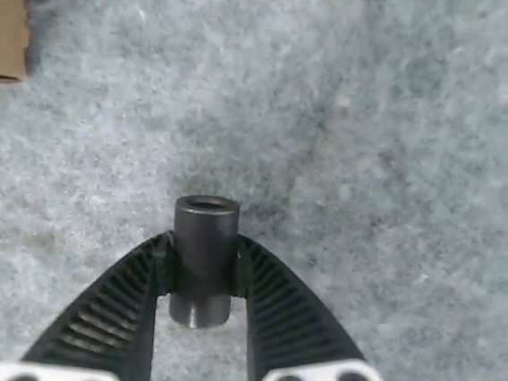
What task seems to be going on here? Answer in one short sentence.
The gripper seems to be picking up or placing a small cylindrical part.
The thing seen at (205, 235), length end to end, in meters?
0.039 meters
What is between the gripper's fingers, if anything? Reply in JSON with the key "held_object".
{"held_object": "dark hollow cylinder"}
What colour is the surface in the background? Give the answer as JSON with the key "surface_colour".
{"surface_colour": "grey"}
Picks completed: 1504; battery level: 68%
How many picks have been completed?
1504 picks
